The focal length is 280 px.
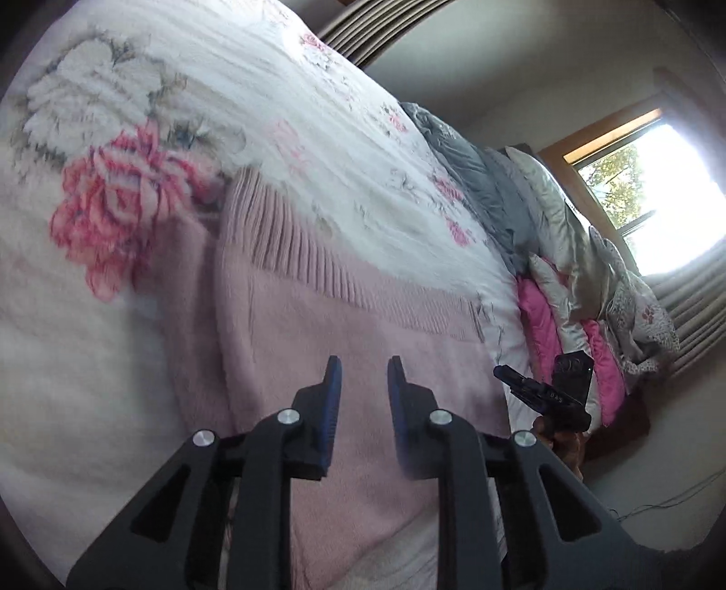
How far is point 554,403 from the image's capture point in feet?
0.980

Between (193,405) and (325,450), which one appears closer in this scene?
(325,450)

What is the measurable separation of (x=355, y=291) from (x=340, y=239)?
0.063 meters

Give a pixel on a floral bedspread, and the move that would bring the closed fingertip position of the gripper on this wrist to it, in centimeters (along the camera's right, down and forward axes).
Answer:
[254,114], offset (-10.9, -21.7, 8.4)

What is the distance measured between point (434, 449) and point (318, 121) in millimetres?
401

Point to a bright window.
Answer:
(658,191)

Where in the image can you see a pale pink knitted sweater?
(345,345)

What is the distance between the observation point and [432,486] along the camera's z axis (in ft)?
0.811

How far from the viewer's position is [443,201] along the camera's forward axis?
618mm

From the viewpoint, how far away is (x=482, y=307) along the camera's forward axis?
51.9 centimetres

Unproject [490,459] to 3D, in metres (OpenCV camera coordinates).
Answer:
(0.036, 0.046, 0.065)

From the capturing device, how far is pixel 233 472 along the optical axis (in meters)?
0.063

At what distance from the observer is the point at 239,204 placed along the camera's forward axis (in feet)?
0.557

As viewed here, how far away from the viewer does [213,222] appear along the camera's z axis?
0.509 feet

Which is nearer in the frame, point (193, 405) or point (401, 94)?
point (193, 405)

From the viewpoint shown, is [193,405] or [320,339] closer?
[193,405]

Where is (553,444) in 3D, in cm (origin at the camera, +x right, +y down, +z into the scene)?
(27.3, 21.1, 29.6)

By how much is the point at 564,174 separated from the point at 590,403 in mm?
1334

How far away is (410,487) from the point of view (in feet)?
0.746

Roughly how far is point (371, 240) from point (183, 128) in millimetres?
249
